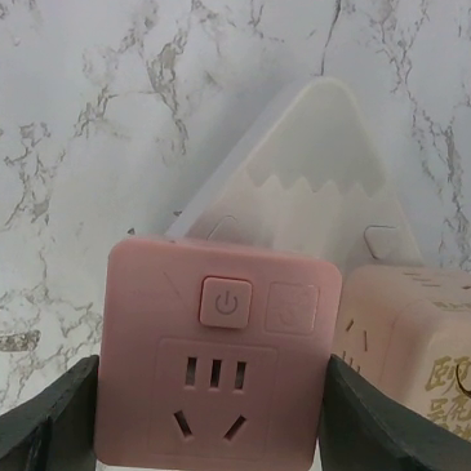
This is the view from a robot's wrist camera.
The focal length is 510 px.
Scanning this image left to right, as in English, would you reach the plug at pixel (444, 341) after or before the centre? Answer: after
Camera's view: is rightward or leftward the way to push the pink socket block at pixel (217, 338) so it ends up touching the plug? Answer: rightward
